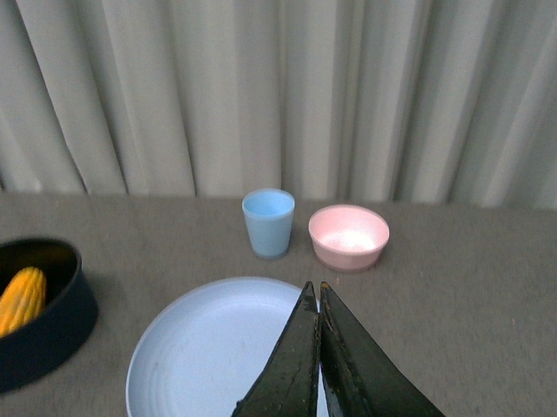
Is the plate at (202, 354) left or right of the robot hand?
left
How much up-down offset separates the plate from the TCP's approach line in the tool frame in meters? No need to be exact. Number only. Positive means up.
-0.26
What's the z-distance of the plate from the camera in meters? No need to be exact. Number only.
0.38
